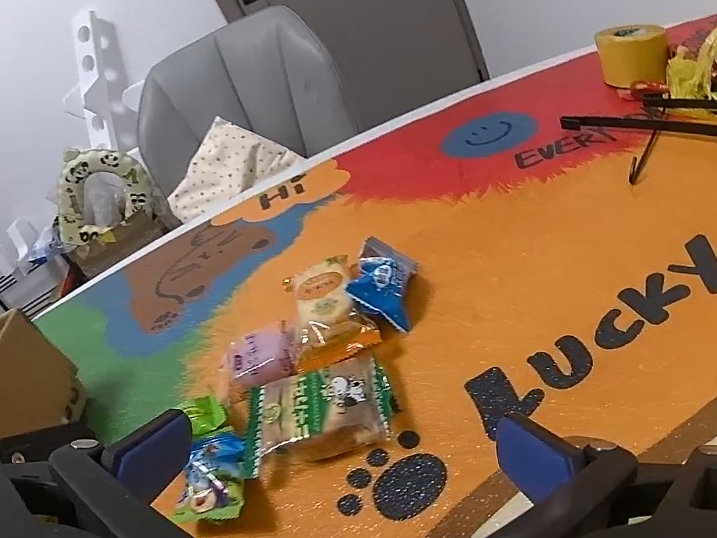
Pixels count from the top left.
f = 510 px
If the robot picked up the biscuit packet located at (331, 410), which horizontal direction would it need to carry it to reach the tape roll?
Right.

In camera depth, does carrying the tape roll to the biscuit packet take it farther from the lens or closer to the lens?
Closer.

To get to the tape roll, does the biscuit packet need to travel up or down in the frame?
Up.

